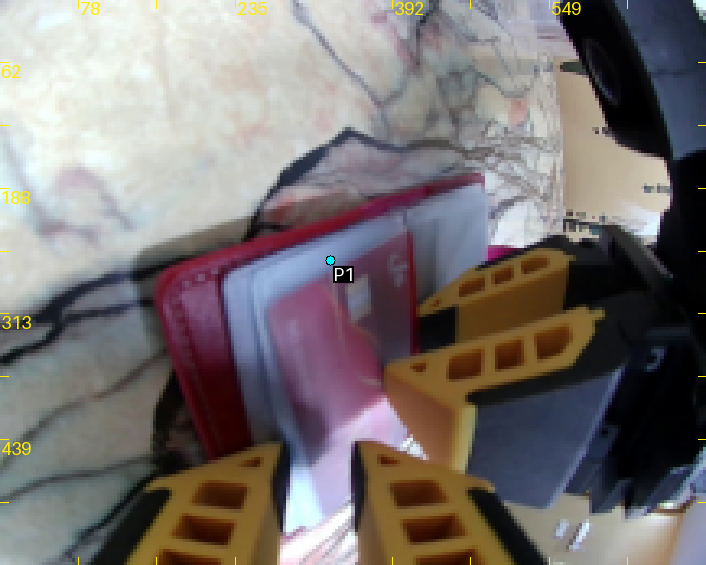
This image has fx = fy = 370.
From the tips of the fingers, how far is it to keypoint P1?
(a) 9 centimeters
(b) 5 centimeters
(b) 5 centimeters
